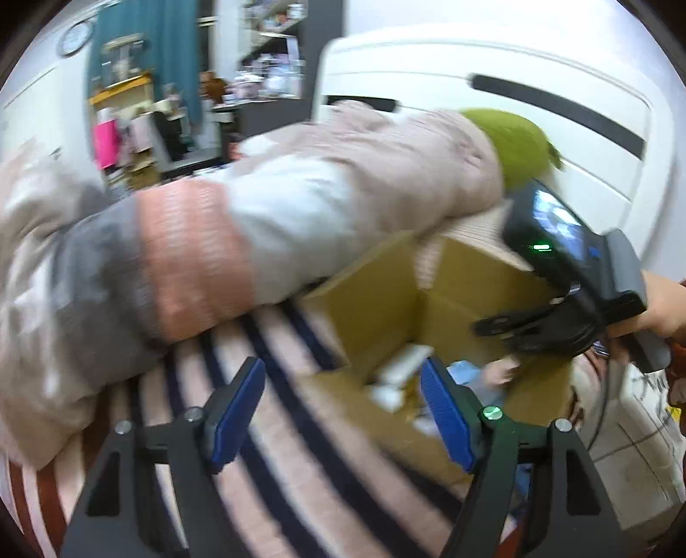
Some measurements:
What's the z-distance of the box seen at (431, 309) from the camera? Reply in plain English. Answer: Measured from the camera, the box seen at (431, 309) is 29.4 cm away.
Point to a green cushion. Answer: (514, 144)
Point to a striped sheet. Answer: (301, 452)
